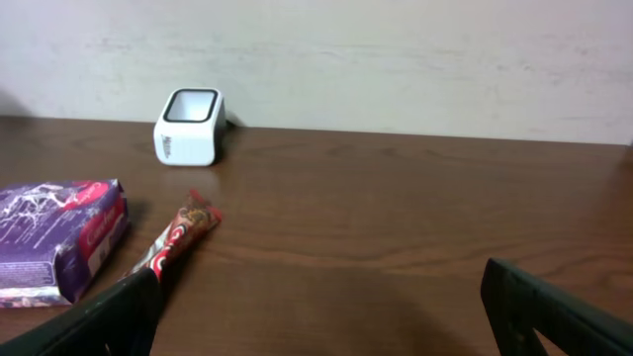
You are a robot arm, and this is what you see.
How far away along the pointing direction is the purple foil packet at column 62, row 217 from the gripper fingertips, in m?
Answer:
around 0.174m
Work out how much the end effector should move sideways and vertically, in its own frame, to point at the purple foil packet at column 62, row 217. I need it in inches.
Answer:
left: 9.0in, then down: 3.2in
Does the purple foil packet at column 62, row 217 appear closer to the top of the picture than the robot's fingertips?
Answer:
yes
